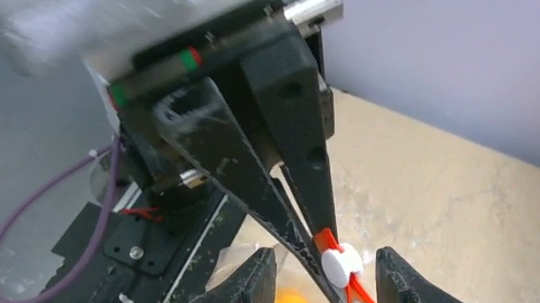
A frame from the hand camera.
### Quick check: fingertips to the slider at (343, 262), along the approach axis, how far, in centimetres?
Approx. 0.9 cm.

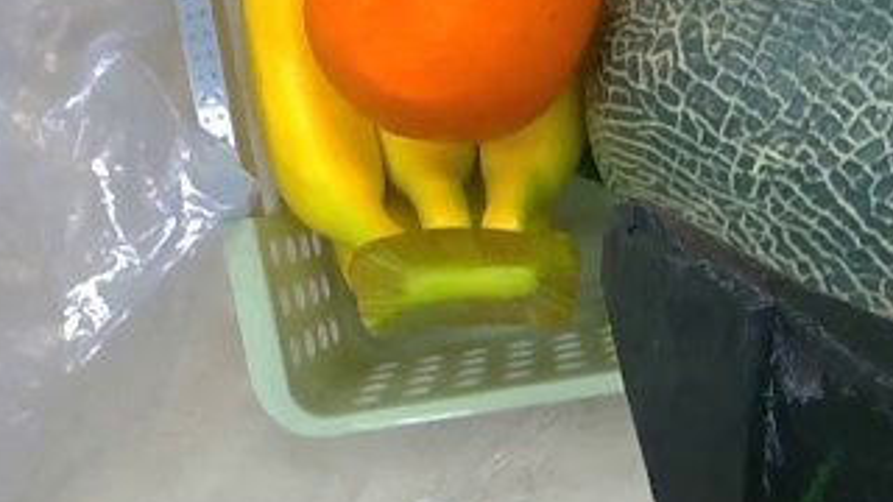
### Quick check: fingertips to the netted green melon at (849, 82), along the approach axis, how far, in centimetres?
Approx. 7.0 cm.

